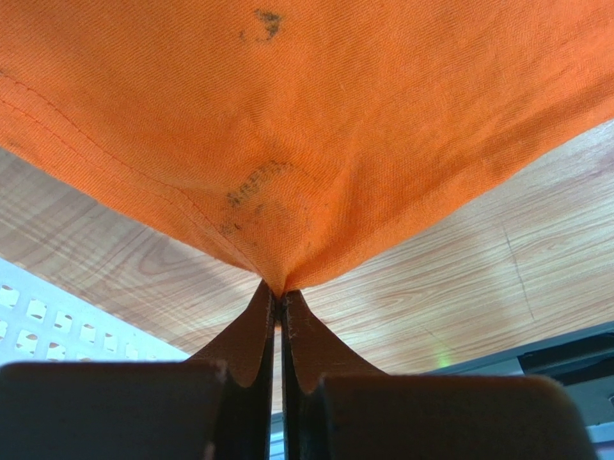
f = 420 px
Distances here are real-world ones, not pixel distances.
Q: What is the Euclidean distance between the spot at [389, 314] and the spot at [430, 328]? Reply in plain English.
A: The spot at [389, 314] and the spot at [430, 328] are 2.7 cm apart.
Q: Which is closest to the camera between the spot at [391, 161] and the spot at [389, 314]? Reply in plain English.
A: Of the spot at [389, 314] and the spot at [391, 161], the one nearer the lens is the spot at [391, 161].
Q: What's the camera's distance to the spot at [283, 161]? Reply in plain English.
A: In camera coordinates, the spot at [283, 161] has a depth of 12.3 cm.
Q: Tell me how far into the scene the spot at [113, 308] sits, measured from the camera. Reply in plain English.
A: The estimated depth of the spot at [113, 308] from the camera is 18.3 cm.
